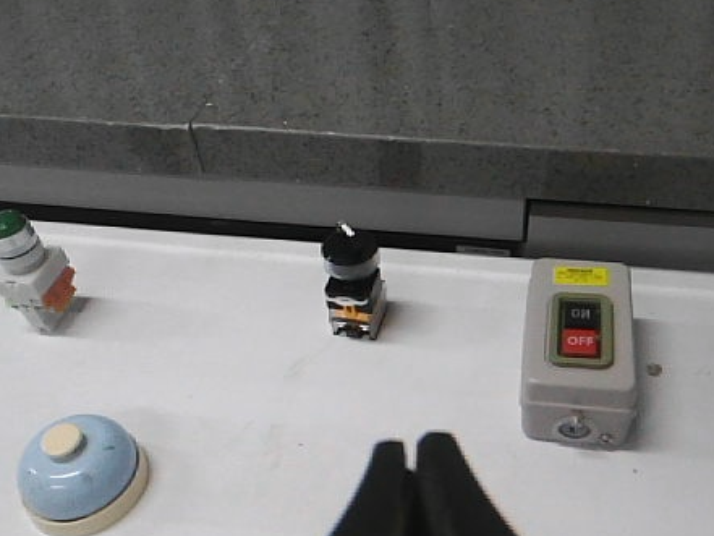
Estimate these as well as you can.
Depth-wise, which is further back, the spot at pixel [476, 41] or the spot at pixel [593, 442]?
Answer: the spot at pixel [476, 41]
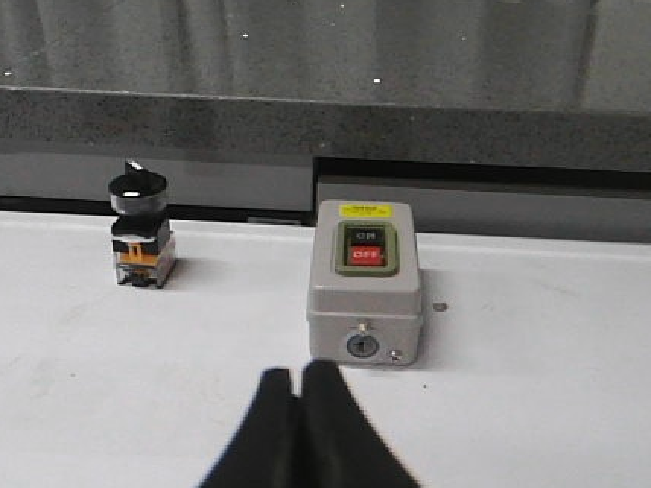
Depth-wise, which is further back, the spot at pixel [473, 434] or the spot at pixel [569, 222]?
Answer: the spot at pixel [569, 222]
